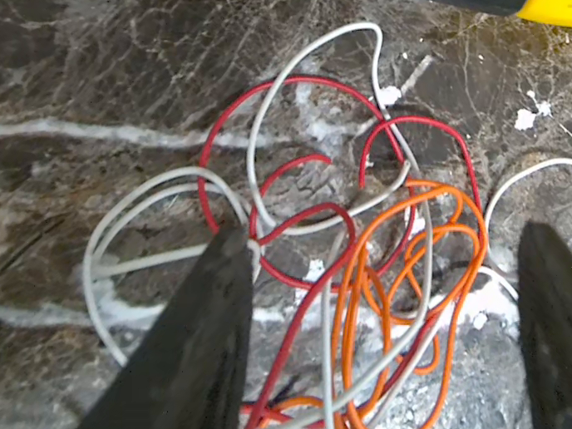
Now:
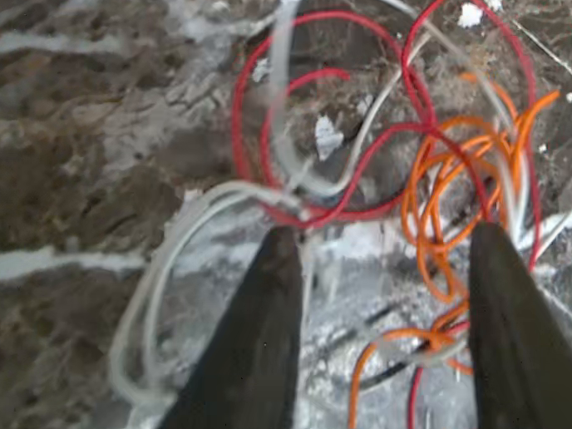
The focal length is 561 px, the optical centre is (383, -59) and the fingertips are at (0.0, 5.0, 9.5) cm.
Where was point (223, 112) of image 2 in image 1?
[337, 197]
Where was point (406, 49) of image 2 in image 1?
[473, 148]
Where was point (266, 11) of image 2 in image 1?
[368, 115]
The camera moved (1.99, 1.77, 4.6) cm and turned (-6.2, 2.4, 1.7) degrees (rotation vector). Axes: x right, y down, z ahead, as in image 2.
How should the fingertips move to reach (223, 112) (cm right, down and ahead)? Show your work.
Same point in image 1: (337, 197)
Lens distortion: small
With the camera's turn undone = (337, 197) rotated by (6.2, -2.4, -1.7) degrees = (322, 129)
Parallax in x = 322 - 223 = 99 px
Pixels from centre = 322 - 383 = -61 px
Depth = (focal length · move right - pixels from centre · move ahead) / parallax = (561 · 1.99 - (-61) · 4.6) / 99 = (1116.39 - (-280.6)) / 99 = 1396.99 / 99 = 14.1 cm
Right of the camera ≈ -4.0 cm
Down from the camera ≈ 4.0 cm
From the fingertips = (right, down, depth) - fingertips = (-4.0, 4.0, 14.1) - (0.0, 5.0, 9.5) = (-4.0, -1.0, 4.6) cm
Between the fingers? no
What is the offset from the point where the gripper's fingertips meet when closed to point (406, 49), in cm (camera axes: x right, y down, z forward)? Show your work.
Same point in image 1: (473, 148)
Lens distortion: small
With the camera's turn undone = (473, 148) rotated by (6.2, -2.4, -1.7) degrees = (451, 78)
Parallax in x = 451 - 406 = 45 px
Pixels from centre = 451 - 383 = 68 px
Depth = (focal length · move right - pixels from centre · move ahead) / parallax = (561 · 1.99 - 68 · 4.6) / 45 = (1116.39 - 312.8) / 45 = 803.59 / 45 = 17.9 cm
Right of the camera ≈ 0.7 cm
Down from the camera ≈ 3.2 cm
From the fingertips = (right, down, depth) - fingertips = (0.7, 3.2, 17.9) - (0.0, 5.0, 9.5) = (0.7, -1.8, 8.4) cm
Between the fingers? no
